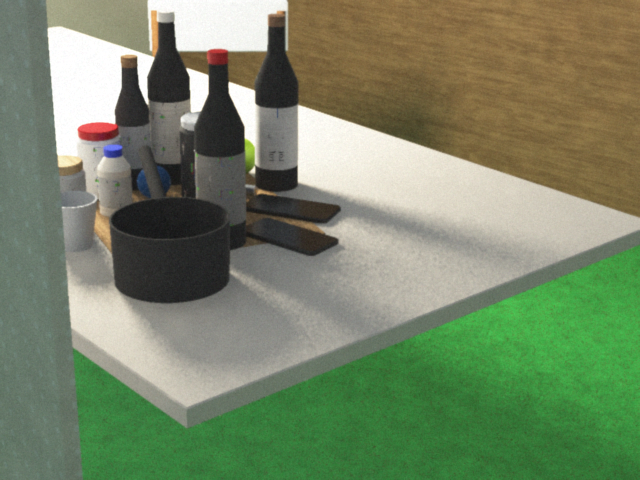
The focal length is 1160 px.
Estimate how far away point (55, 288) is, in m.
1.158
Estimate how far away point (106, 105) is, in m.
2.528
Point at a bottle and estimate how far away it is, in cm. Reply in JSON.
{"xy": [114, 180], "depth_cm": 187.4}
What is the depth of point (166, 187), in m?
1.961
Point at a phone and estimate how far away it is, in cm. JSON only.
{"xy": [292, 208], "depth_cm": 192.1}
